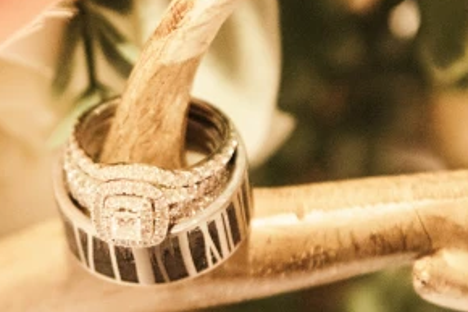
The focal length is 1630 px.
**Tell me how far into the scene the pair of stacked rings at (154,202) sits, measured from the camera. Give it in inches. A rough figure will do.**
7

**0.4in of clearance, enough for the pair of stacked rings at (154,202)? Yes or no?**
no

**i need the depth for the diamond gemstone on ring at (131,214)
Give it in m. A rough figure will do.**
0.18

